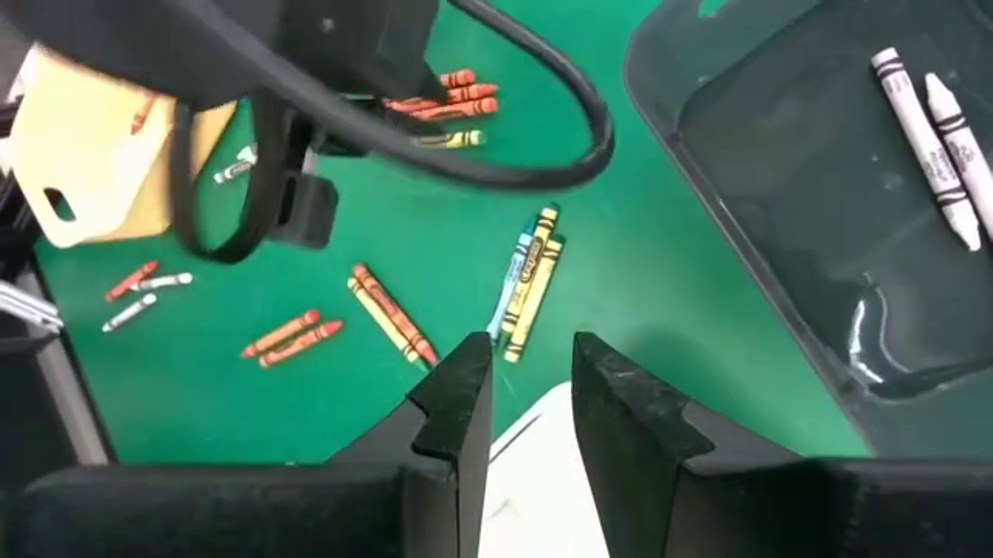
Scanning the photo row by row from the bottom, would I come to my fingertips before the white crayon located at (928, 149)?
yes
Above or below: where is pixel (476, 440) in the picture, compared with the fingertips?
below
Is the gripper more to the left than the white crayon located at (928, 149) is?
yes
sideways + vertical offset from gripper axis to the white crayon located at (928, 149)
6.8 inches right / 1.2 inches up
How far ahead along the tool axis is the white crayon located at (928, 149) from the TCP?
4.7 inches
